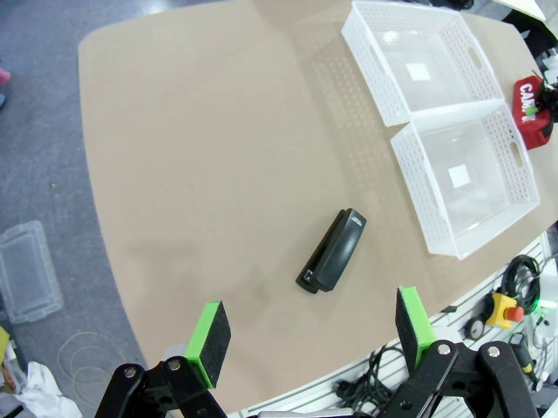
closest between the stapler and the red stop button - The stapler
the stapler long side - 12.0 centimetres
